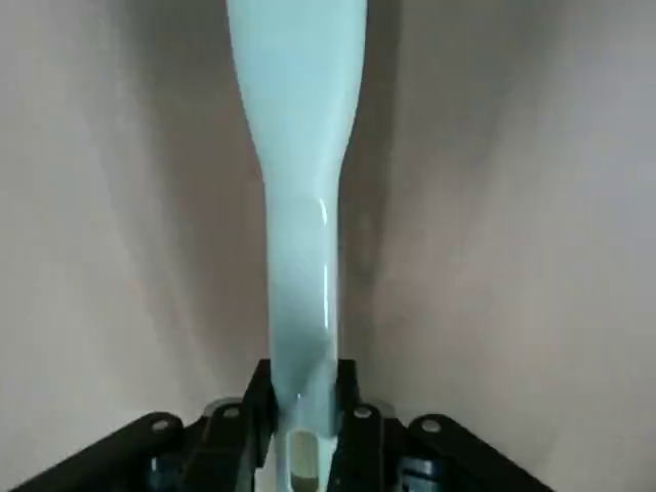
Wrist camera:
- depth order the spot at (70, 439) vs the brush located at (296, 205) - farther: spot at (70, 439)
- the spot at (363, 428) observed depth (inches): 4.0
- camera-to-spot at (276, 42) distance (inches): 4.5
